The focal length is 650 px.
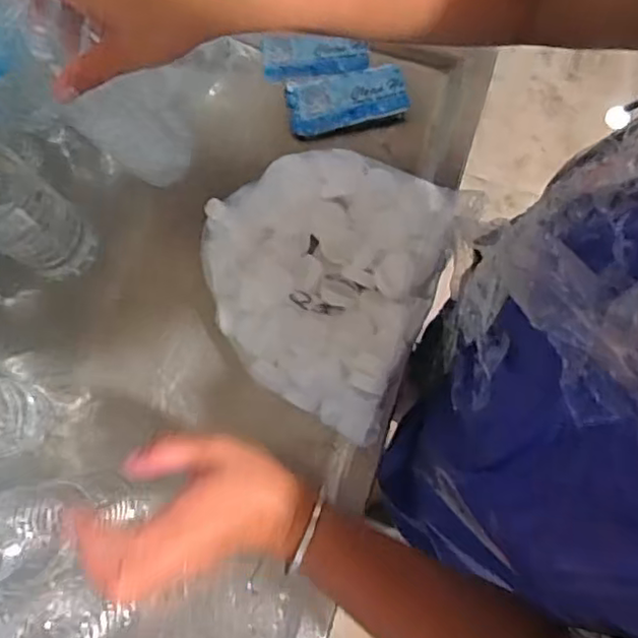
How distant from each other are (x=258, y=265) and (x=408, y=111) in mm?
212

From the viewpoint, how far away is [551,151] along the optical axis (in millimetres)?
1578

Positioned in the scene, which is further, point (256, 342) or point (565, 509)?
point (256, 342)

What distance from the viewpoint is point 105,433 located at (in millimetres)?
547

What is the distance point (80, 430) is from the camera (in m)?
0.548

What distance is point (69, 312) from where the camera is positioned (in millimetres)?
579

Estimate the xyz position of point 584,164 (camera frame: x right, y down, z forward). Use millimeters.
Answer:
(137, -80, 335)

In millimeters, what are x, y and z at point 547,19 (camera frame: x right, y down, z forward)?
(142, -186, 405)

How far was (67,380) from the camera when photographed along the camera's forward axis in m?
0.563

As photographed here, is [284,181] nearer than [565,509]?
No

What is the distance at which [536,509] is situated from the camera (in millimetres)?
311

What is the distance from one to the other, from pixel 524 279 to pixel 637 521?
116mm

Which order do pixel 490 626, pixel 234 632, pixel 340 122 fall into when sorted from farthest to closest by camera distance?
1. pixel 340 122
2. pixel 234 632
3. pixel 490 626

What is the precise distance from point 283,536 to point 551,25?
1.175 ft

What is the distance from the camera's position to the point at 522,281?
1.027 ft

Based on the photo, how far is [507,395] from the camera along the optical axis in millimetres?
357

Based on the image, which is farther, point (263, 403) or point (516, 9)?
point (263, 403)

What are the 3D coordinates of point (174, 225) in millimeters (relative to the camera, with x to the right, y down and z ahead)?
(-130, -84, 584)

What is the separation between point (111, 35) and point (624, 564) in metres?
0.405

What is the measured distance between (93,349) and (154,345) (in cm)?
5.6

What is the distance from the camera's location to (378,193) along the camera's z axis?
54.1 cm

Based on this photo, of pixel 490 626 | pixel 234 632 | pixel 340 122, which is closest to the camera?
pixel 490 626

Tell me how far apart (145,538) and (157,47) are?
301mm
